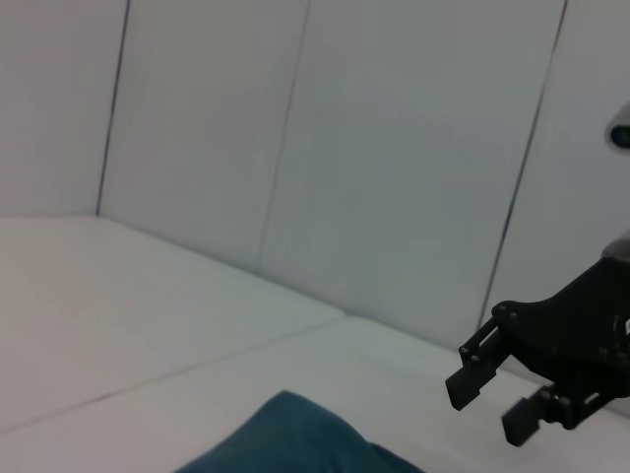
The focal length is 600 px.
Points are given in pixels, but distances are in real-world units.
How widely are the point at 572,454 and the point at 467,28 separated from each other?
55.1 cm

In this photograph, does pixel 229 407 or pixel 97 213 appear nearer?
pixel 229 407

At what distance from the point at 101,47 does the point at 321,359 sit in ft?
2.431

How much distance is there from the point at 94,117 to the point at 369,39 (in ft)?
1.795

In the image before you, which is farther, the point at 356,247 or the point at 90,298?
the point at 356,247

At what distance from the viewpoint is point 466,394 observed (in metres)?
0.441

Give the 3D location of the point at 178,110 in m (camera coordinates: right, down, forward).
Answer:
(-0.234, -0.234, 1.084)

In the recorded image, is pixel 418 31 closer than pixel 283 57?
Yes

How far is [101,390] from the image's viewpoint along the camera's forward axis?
0.527 m

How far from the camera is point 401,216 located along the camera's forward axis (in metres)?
0.880

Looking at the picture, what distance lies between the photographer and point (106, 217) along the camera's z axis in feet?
3.884

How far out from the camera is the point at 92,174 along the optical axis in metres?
1.159

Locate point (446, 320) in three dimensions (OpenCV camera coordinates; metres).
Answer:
(0.195, 0.114, 0.852)

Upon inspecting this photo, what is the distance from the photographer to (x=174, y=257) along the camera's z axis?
1.013 metres

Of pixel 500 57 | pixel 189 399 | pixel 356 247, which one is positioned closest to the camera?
pixel 189 399

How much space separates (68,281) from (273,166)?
0.371 m

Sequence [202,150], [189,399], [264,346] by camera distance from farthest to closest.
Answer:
[202,150] > [264,346] > [189,399]

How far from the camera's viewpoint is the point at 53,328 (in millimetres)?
631

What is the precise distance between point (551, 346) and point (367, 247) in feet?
1.739

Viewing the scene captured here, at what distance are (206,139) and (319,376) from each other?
553mm

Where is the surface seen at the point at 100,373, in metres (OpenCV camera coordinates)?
(-0.191, 0.123, 0.557)

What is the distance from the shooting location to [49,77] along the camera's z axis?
1034mm

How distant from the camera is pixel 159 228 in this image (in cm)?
112.4
